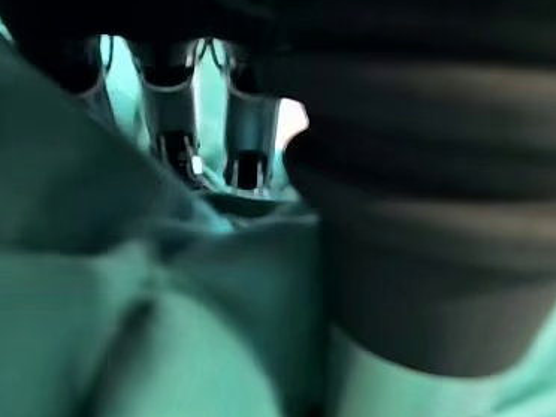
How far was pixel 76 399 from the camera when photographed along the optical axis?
85mm

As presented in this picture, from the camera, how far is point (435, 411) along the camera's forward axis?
0.109 m

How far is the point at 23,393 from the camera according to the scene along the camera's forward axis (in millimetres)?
81

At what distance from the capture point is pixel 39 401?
8.2cm

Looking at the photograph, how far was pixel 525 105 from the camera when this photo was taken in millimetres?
107

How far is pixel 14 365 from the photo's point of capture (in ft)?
0.272
